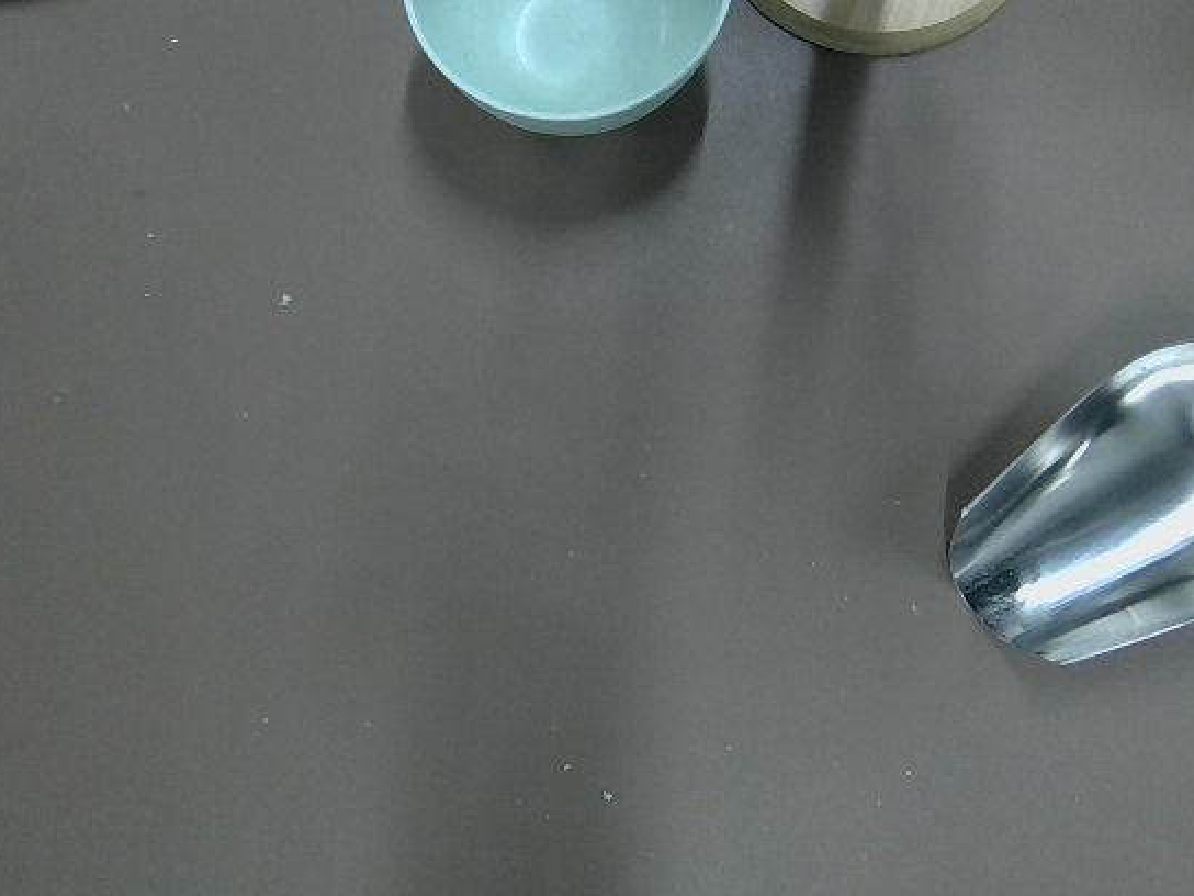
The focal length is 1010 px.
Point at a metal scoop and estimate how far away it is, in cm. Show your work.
Position in the image: (1162, 506)
Edges: (1101, 385), (1188, 622)
Span in the image = √((1188 − 1101)² + (622 − 385)²) = 252 px
Real span ≈ 9.3 cm
Depth = focal length × real span / span in the image = 1010 × 9.3 / 252 = 37.3 cm
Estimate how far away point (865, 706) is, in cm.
40.3
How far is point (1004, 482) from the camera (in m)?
0.395
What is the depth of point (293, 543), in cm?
42.3
